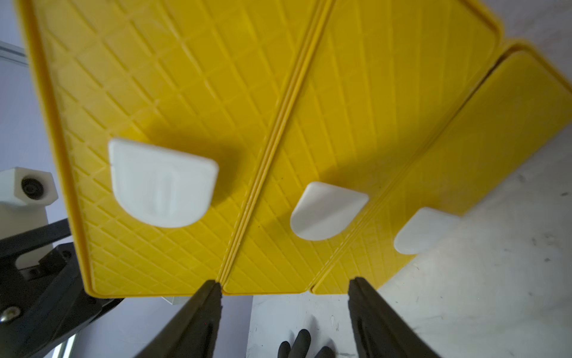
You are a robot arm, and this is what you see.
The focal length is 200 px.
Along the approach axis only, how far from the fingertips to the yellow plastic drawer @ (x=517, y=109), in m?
0.036 m
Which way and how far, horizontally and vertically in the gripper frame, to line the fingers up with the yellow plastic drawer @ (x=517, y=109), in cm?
11.1 cm right and 7.1 cm up
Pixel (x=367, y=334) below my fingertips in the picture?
yes
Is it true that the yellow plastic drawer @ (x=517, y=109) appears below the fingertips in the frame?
no
